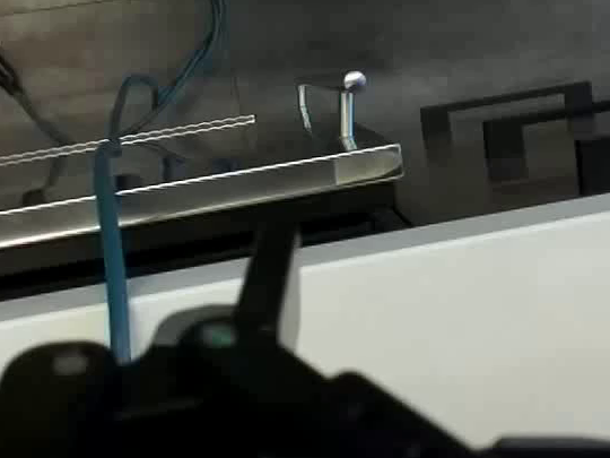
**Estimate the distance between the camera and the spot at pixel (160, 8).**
Looking through the camera, the spot at pixel (160, 8) is about 76.5 inches away.

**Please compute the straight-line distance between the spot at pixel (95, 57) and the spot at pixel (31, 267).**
distance from the spot at pixel (95, 57) to the spot at pixel (31, 267) is roughly 55.1 inches

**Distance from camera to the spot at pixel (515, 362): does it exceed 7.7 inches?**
yes

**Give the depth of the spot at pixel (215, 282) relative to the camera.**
The camera sees the spot at pixel (215, 282) at a depth of 15.5 inches.

